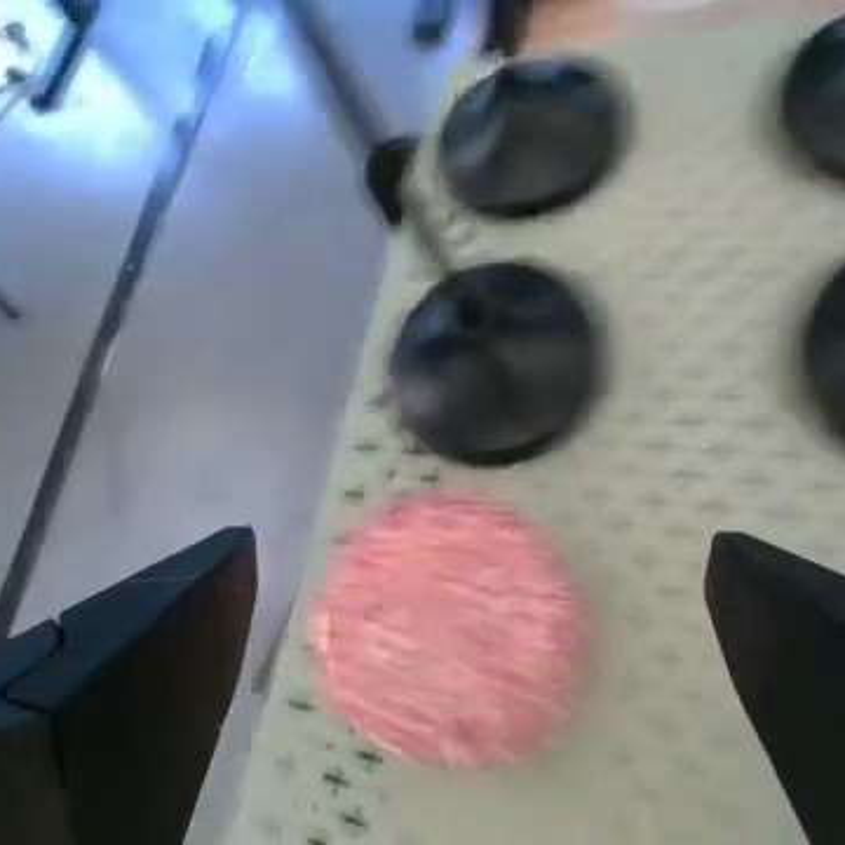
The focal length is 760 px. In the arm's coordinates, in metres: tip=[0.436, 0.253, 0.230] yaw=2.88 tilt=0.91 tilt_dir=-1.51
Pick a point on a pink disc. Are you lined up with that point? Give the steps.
Pink disc: pixel (444, 632)
Where the gripper would land if it went straight down: (561, 645)
Offset right in the picture ~ -0.024 m
Offset up in the picture ~ 0.004 m
Picture right, in the arm's axes = (cos(yaw), sin(yaw)) = (cos(2.88), sin(2.88)) = (-0.966, 0.259)
Picture up, in the arm's axes = (-sin(yaw), cos(yaw)) = (-0.259, -0.966)
Move = offset right * picture right + offset up * picture up = -0.024 * (-0.966, 0.259) + 0.004 * (-0.259, -0.966) = (0.022, -0.010) m
Goal = tip + move = (0.436, 0.253) + (0.022, -0.010) = (0.458, 0.243) m
Length of the move = sqrt(0.022**2 + (-0.010)**2) = 0.024 m
Lined up (within 0.02 m)? 0.024 >= 0.02, so no
